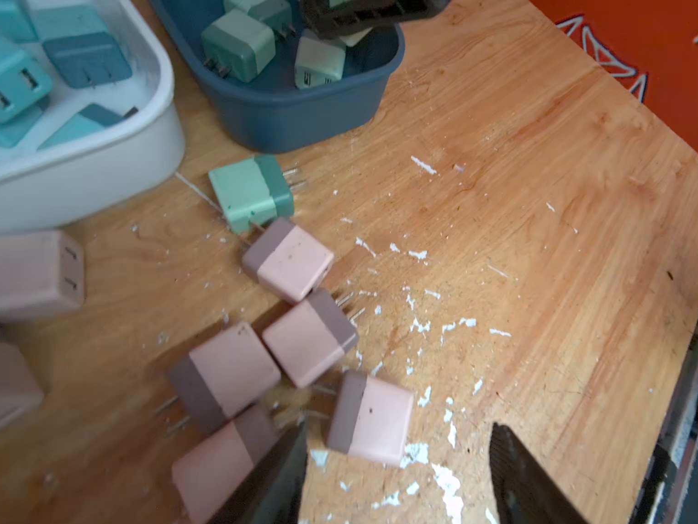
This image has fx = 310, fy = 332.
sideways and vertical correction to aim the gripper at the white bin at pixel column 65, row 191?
18.0 cm to the left, 4.6 cm up
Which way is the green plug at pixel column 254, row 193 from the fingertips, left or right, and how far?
9.5 cm to the left
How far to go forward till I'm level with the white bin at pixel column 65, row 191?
about 10.5 cm
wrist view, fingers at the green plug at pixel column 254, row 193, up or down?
up
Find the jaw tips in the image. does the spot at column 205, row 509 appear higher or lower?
lower
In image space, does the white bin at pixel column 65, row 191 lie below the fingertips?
no
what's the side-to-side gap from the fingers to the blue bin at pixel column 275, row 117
8.1 cm to the left
